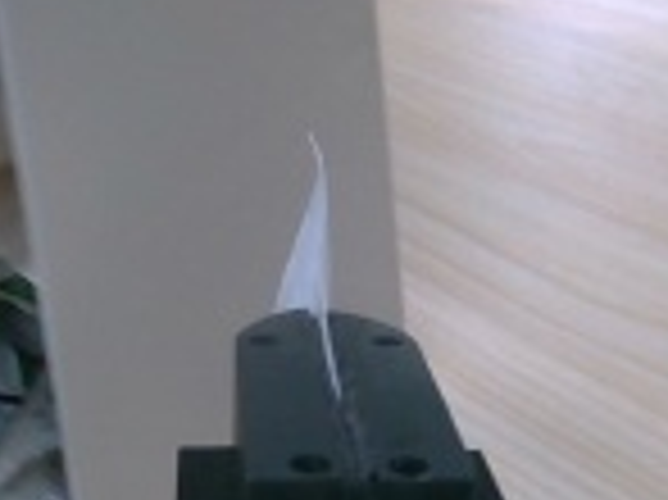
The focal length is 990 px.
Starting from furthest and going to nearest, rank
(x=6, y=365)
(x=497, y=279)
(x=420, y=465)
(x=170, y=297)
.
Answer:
(x=497, y=279)
(x=6, y=365)
(x=170, y=297)
(x=420, y=465)

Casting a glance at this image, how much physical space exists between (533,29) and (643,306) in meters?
0.156

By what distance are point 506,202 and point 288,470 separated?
284mm

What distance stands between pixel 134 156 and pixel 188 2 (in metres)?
0.029

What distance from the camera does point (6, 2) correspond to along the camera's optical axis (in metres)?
0.150

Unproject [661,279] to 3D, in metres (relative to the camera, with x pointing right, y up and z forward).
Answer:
(0.103, -0.010, 0.325)

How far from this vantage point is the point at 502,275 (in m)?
0.335

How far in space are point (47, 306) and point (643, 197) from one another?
233mm

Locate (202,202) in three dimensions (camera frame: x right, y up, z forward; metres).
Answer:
(-0.027, 0.009, 0.200)

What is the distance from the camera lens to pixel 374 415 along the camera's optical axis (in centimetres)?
9.4

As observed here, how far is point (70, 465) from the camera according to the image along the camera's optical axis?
19.7cm

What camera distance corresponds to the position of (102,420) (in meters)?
0.202

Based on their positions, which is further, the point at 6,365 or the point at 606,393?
the point at 606,393

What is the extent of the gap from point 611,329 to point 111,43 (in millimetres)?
199

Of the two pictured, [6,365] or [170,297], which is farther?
[6,365]

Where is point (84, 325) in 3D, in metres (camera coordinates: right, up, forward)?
(-0.049, -0.015, 0.189)

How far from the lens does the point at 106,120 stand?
0.573ft

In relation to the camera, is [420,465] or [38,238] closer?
[420,465]

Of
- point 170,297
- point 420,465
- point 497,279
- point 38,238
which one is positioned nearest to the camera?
point 420,465

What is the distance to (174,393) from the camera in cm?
21.7

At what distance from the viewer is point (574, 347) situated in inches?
12.21

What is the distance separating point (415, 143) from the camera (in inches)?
15.27
